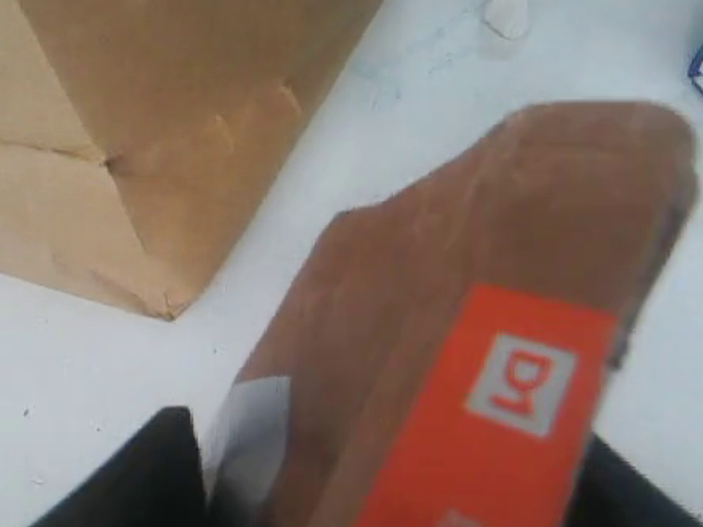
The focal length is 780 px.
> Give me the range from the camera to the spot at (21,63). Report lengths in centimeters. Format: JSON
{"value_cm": 15.4}
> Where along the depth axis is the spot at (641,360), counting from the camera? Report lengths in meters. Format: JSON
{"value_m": 0.246}
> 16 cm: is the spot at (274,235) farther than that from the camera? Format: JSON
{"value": true}
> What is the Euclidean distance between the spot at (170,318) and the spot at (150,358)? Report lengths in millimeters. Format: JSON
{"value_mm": 14}
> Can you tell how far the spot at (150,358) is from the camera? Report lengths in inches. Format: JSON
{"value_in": 9.2}
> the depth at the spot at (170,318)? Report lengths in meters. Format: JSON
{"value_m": 0.241}
